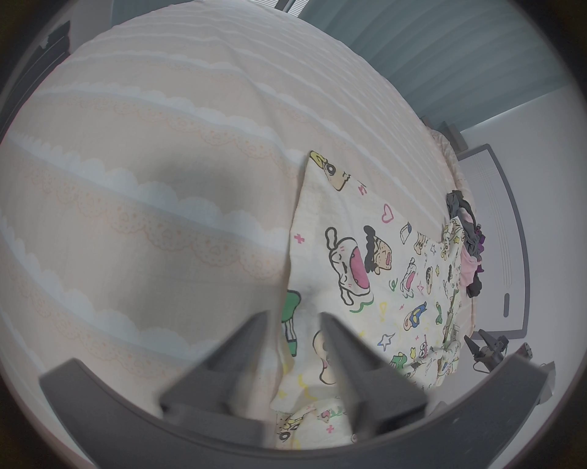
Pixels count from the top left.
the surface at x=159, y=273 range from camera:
6.9 centimetres
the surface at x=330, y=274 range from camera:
10.5 centimetres
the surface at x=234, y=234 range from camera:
9.3 centimetres
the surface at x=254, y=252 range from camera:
9.7 centimetres
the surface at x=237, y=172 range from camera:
10.2 centimetres
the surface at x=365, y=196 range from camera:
14.6 centimetres
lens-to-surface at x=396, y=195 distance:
21.2 centimetres
